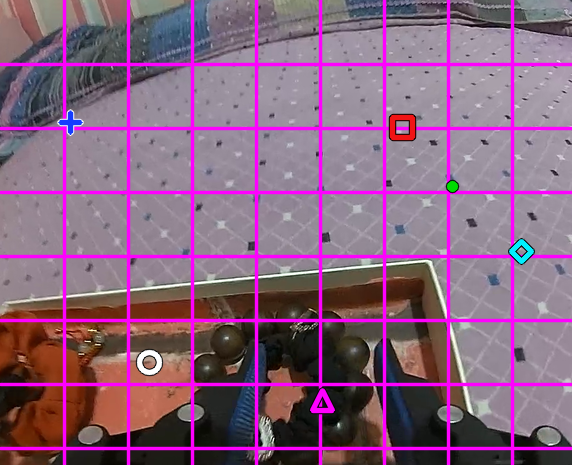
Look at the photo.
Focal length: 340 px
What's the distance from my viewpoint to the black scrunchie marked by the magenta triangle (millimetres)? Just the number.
129
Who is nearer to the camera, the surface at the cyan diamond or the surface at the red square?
surface at the cyan diamond
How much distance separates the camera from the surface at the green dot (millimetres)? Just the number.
246
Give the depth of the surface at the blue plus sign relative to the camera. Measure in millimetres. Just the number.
714
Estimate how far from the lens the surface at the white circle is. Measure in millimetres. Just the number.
192
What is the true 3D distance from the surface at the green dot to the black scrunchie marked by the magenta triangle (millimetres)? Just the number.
197
